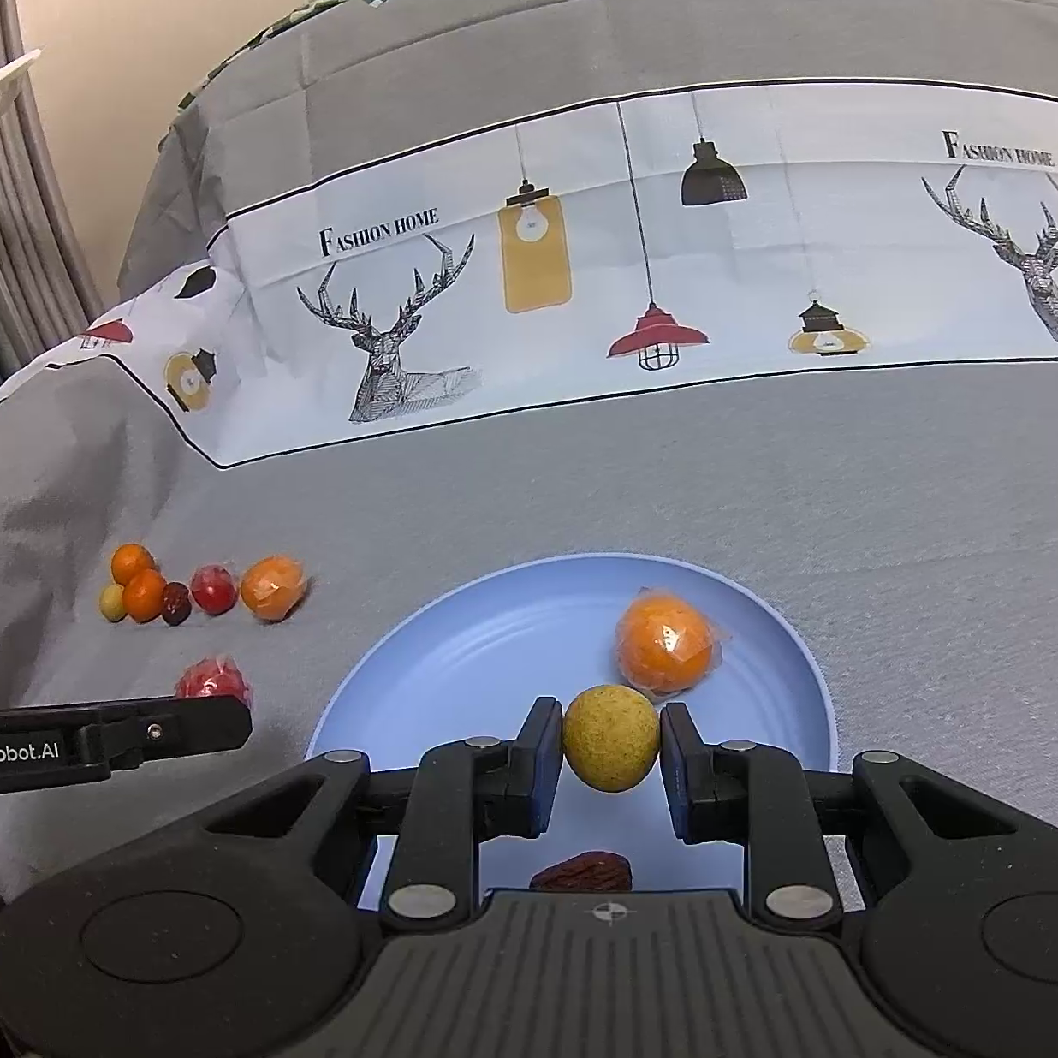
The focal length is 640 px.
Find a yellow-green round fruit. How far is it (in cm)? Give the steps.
Pixel: (612, 738)
Edge pixels: (611, 684), (611, 793)
Size in the image = 793 - 684 = 109 px
Actual size ~ 2.4 cm
Distance = focal length * actual size / size in the image = 640 * 2.4 / 109 = 14.1 cm
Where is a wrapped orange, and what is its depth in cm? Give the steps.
Pixel: (666, 639)
Edge pixels: (622, 616), (705, 676)
Size in the image = sqrt((705 - 622)**2 + (676 - 616)**2) = 102 px
Actual size ~ 3.9 cm
Distance = focal length * actual size / size in the image = 640 * 3.9 / 102 = 24.5 cm
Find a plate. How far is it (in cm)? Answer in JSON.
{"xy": [465, 661], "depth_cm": 28.7}
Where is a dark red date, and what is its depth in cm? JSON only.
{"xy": [585, 872], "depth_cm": 18.3}
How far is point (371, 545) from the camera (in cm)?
38.5
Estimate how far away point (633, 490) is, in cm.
37.5
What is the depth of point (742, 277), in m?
0.50
